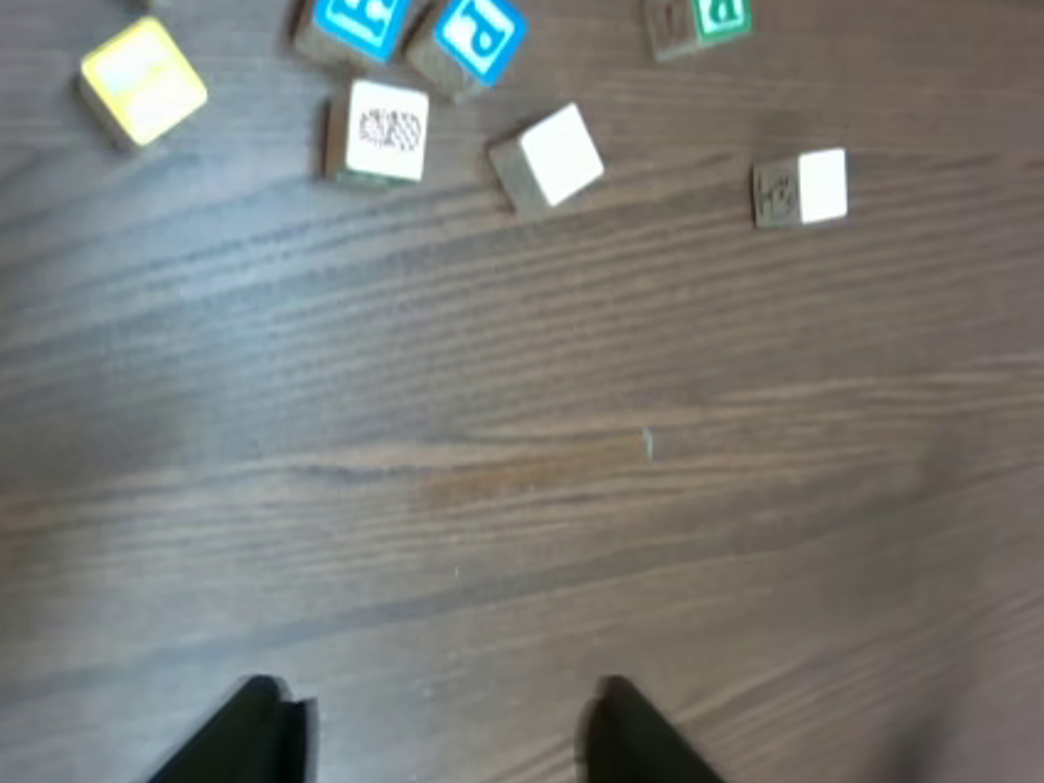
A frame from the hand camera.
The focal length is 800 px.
Input: distance from camera to the pale patterned cube at pixel (550, 161) (centimeters)? Return JSON.
Output: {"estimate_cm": 31.9}
Input: Does the pale patterned cube at pixel (550, 161) stretch wider than 7.8 cm? Return JSON.
Output: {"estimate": false}
